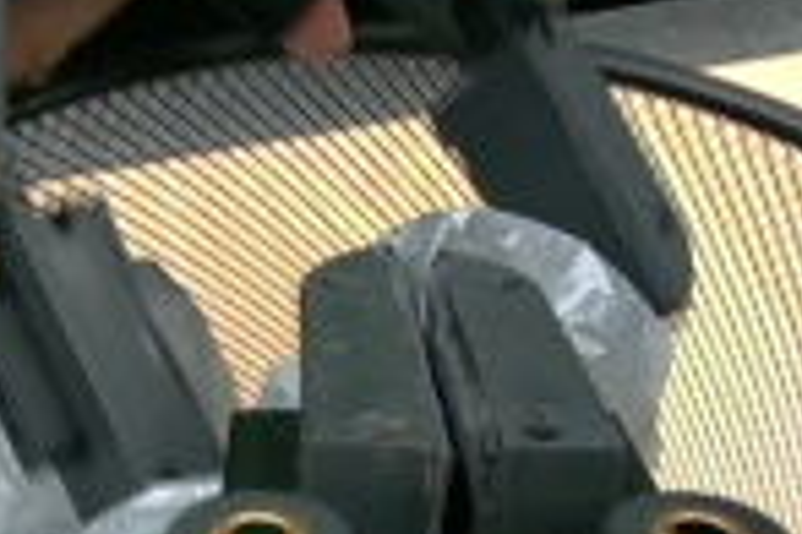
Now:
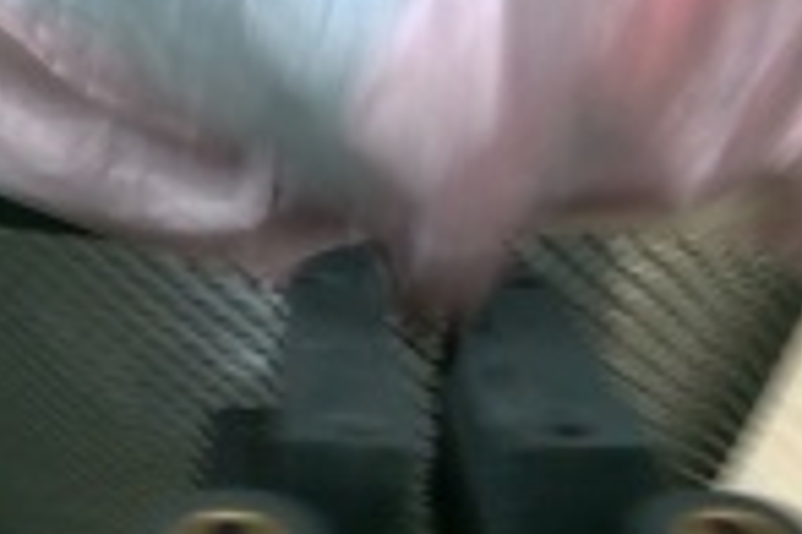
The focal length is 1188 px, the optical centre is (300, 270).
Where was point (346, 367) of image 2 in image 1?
on the gripper
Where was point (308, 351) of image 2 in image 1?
on the gripper
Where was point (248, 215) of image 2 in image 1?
out of view
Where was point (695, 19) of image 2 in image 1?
out of view
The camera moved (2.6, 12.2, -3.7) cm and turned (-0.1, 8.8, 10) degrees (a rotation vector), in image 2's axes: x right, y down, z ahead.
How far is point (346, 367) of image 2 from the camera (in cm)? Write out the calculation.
Same point in image 1: it moves with the camera, so can't triangulate
Depth ~ 8.7 cm
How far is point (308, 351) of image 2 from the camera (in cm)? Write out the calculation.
Same point in image 1: it moves with the camera, so can't triangulate
Depth ~ 8.9 cm
